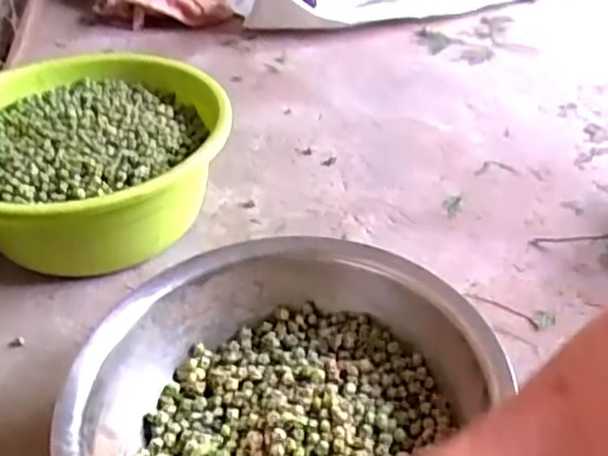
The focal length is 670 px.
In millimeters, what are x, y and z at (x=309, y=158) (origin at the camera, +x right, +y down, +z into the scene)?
(9, -125, 1199)

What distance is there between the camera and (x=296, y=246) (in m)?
0.826

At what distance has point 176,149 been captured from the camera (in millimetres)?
987

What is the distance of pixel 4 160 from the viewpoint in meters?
0.967

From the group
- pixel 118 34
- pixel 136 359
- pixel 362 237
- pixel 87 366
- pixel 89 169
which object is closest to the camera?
pixel 87 366

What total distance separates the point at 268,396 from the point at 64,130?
0.532 meters

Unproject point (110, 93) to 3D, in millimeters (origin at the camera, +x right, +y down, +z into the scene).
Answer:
(-316, -221, 1100)

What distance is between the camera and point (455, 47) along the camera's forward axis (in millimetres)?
1574

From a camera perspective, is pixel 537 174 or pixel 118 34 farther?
pixel 118 34

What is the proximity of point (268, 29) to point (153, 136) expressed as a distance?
71.4cm

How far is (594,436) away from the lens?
0.813 ft

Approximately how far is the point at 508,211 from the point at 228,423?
1.923 feet

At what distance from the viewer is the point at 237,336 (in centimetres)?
85.1

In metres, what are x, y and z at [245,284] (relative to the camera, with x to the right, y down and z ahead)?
(-0.074, 0.071, 0.840)

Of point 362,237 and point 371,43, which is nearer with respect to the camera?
point 362,237

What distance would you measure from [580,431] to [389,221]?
0.833 metres

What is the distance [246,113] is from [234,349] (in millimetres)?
623

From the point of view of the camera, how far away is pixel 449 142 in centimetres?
125.5

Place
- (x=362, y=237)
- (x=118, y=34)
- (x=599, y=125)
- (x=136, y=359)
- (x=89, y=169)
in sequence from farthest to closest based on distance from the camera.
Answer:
(x=118, y=34) → (x=599, y=125) → (x=362, y=237) → (x=89, y=169) → (x=136, y=359)

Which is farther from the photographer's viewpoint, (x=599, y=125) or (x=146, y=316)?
(x=599, y=125)

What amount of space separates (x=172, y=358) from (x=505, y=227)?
561 millimetres

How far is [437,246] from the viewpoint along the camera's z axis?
104.6 centimetres

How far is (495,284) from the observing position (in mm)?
966
